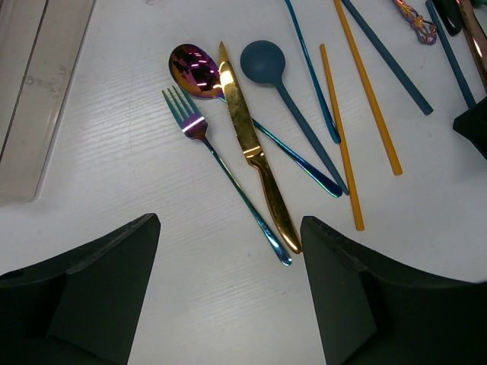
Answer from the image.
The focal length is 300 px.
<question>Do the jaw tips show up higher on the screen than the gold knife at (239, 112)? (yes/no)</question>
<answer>No.</answer>
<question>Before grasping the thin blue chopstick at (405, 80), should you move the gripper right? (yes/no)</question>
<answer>Yes.</answer>
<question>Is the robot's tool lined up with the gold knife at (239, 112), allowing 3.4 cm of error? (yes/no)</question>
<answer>No.</answer>
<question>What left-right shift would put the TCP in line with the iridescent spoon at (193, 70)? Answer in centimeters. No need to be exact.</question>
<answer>For the iridescent spoon at (193, 70): 4 cm to the left.</answer>
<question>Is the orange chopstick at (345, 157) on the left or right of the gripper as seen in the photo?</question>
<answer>From what I can see, right.</answer>
